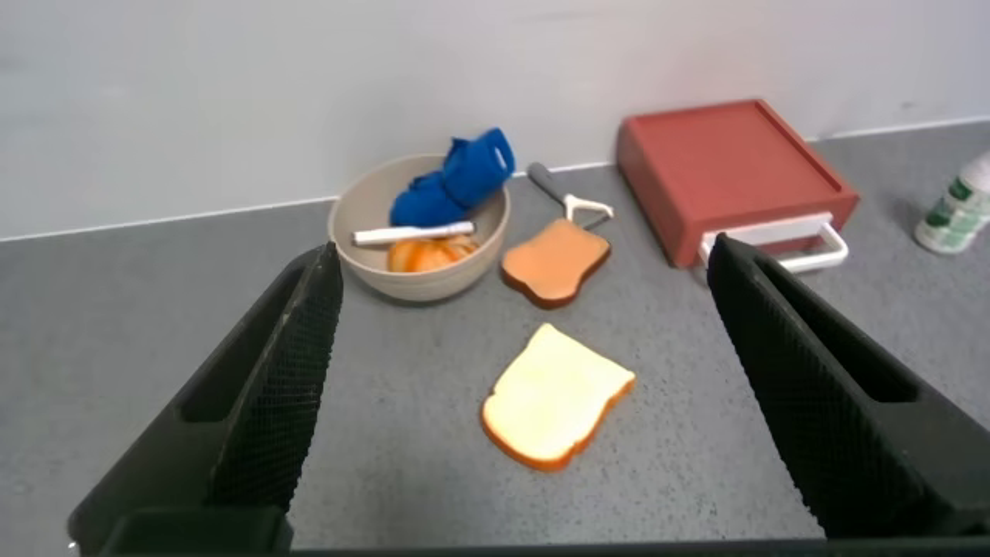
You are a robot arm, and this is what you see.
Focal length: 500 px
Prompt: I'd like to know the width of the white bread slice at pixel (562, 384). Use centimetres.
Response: 10.1 centimetres.

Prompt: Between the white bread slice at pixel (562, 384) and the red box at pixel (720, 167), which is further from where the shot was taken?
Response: The red box.

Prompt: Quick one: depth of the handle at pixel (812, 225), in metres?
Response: 0.556 metres.

